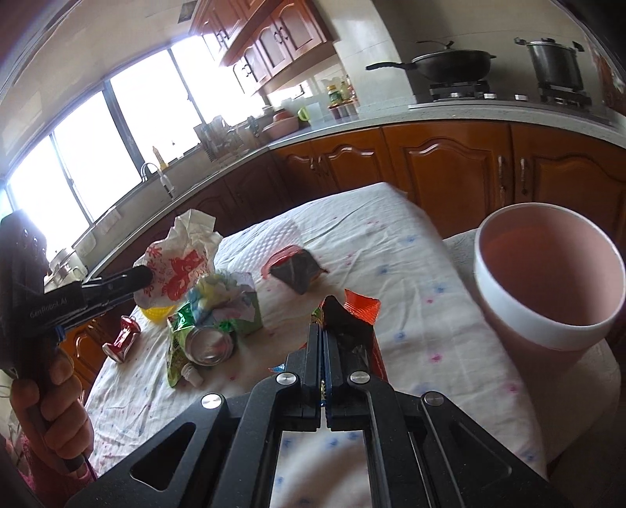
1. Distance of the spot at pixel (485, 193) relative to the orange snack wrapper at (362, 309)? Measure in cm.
71.3
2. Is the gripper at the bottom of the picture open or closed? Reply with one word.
Closed
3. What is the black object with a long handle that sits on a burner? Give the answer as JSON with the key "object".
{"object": "frying pan"}
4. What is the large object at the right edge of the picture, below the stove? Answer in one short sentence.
It is a round pink and white bin or bucket.
